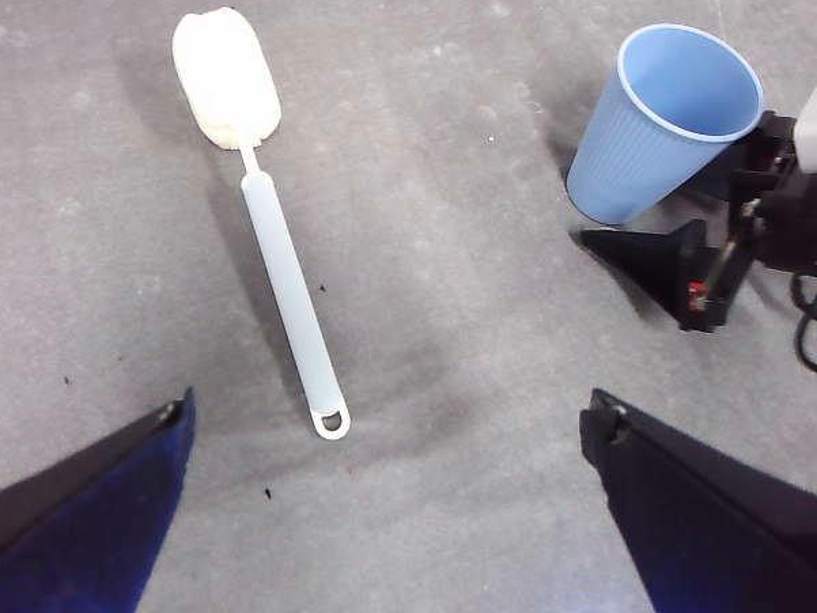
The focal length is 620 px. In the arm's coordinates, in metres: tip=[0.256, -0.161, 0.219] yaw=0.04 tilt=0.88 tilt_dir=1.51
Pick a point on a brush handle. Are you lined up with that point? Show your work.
Brush handle: pixel (322, 392)
Spot straight below the gripper: (343, 542)
Error right in the image: about -0.014 m
Error up in the image: about 0.076 m
Image right, in the arm's axes = (cos(yaw), sin(yaw)) = (cos(0.04), sin(0.04)) = (0.999, 0.040)
Image up, in the arm's axes = (-sin(yaw), cos(yaw)) = (-0.040, 0.999)
Move = error right * image right + error up * image up = -0.014 * (0.999, 0.040) + 0.076 * (-0.040, 0.999) = (-0.017, 0.075) m
New position = tip + move = (0.256, -0.161) + (-0.017, 0.075) = (0.239, -0.086) m
Length of the move = sqrt((-0.017)^2 + 0.075^2) = 0.077 m
Lined up (within 0.02 m)? 0.077 >= 0.02, so no
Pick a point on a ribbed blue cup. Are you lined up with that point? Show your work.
Ribbed blue cup: pixel (683, 95)
Spot straight below the gripper: (343, 542)
Error right in the image: about 0.188 m
Error up in the image: about 0.237 m
Image right, in the arm's axes = (cos(yaw), sin(yaw)) = (cos(0.04), sin(0.04)) = (0.999, 0.040)
Image up, in the arm's axes = (-sin(yaw), cos(yaw)) = (-0.040, 0.999)
Move = error right * image right + error up * image up = 0.188 * (0.999, 0.040) + 0.237 * (-0.040, 0.999) = (0.178, 0.244) m
New position = tip + move = (0.256, -0.161) + (0.178, 0.244) = (0.434, 0.083) m
Length of the move = sqrt(0.178^2 + 0.244^2) = 0.302 m
Lined up (within 0.02 m)? 0.302 >= 0.02, so no
